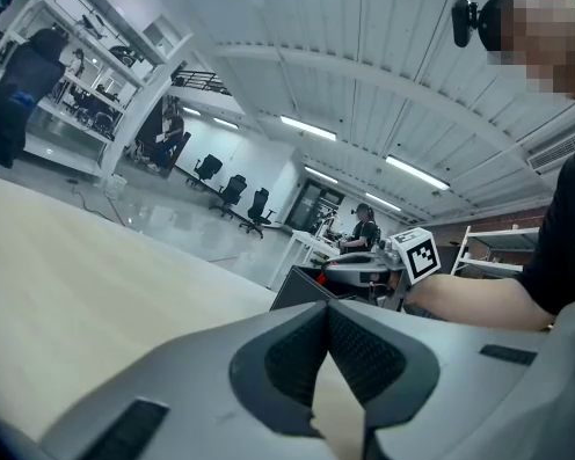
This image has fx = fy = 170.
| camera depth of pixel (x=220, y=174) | 455 centimetres |
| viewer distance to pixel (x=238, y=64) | 243 centimetres |
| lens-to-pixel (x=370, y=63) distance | 131 centimetres |
